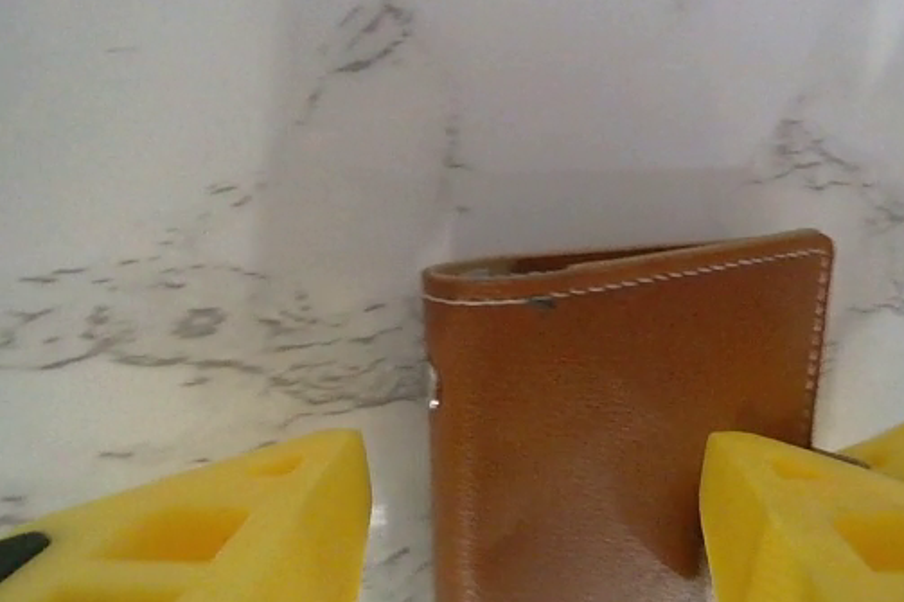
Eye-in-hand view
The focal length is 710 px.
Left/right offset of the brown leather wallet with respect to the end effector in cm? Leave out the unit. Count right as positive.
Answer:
0.7
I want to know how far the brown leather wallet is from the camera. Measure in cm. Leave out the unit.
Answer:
9.9
